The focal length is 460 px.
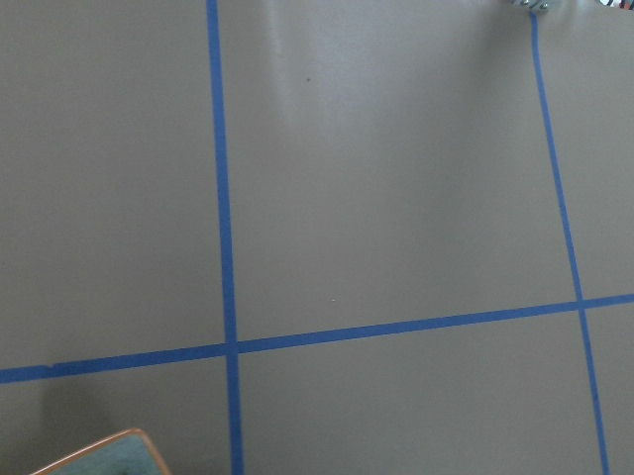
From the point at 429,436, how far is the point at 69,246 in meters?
0.359

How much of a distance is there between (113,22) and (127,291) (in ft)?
0.771

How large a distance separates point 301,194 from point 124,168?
155 millimetres

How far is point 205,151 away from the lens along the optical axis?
16.08 inches

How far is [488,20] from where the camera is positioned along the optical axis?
0.555 m

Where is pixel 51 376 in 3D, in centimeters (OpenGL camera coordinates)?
(-19.7, -10.2, -34.0)

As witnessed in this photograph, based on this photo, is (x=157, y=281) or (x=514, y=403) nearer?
(x=157, y=281)

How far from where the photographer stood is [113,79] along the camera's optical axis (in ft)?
1.284

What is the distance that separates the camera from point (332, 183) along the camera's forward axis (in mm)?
447

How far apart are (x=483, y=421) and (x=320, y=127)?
33.6cm

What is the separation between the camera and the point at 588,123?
587 millimetres

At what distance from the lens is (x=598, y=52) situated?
2.024ft

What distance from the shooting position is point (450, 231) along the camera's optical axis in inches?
19.09

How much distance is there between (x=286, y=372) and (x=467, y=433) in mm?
196

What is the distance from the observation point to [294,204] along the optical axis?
43.0 cm

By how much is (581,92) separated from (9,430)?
703 millimetres

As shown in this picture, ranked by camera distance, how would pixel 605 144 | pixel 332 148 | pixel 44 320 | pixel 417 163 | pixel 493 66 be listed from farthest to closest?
pixel 605 144 > pixel 493 66 > pixel 417 163 > pixel 332 148 > pixel 44 320

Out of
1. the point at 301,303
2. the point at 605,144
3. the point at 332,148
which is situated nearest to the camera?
the point at 301,303

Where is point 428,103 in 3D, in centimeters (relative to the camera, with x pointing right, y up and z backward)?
(12.2, 14.9, -50.3)

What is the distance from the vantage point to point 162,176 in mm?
392

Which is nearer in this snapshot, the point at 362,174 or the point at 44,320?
the point at 44,320

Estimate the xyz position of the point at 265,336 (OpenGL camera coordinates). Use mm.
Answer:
(-44, -85, -400)

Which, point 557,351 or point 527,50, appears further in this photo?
point 527,50
